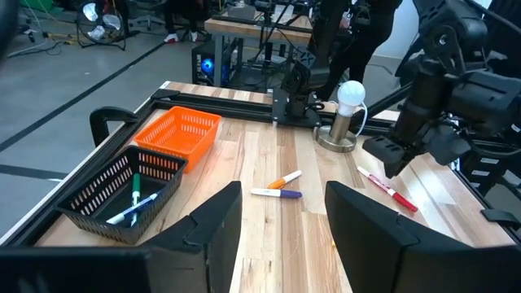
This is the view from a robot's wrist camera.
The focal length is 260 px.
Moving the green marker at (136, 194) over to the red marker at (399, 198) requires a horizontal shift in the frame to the right.
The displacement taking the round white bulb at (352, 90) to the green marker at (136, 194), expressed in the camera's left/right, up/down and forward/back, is 38.7cm to the left, 19.5cm down and 14.1cm back.
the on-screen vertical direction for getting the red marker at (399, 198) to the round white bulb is up
